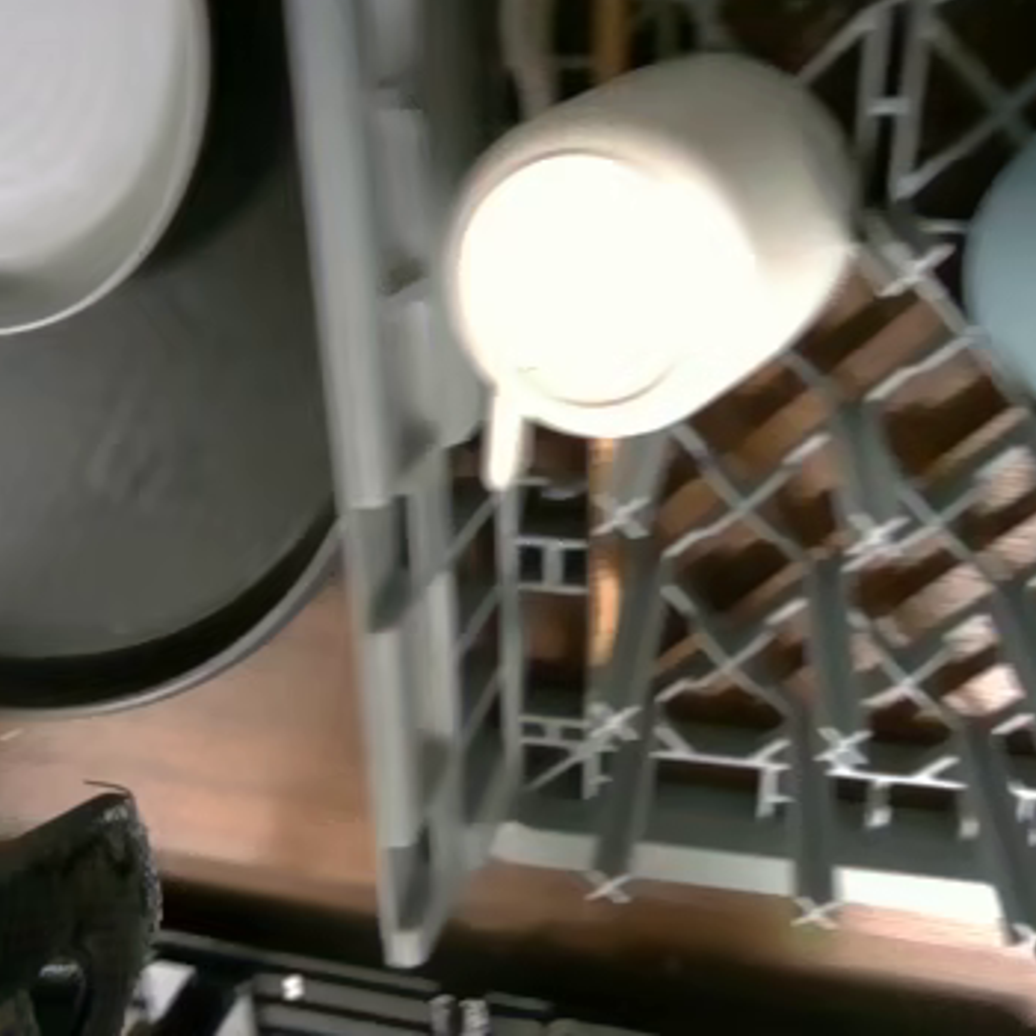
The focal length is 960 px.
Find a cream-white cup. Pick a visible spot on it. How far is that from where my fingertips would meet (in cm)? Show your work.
Where the fingertips would meet: pixel (601, 852), depth ≈ 9.5 cm
Cream-white cup: pixel (649, 238), depth ≈ 16.2 cm
Ahead = object depth - fingertip depth = 16.2 - 9.5 = 6.7 cm
Right of the fingertips ≈ 0.8 cm
Down from the fingertips ≈ -7.9 cm
Total distance = √(ahead² + right² + down²) = √(6.7² + 0.8² + (-7.9)²) = 10.4 cm
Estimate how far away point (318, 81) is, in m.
0.169
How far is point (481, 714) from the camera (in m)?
0.299
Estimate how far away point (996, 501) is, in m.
0.282
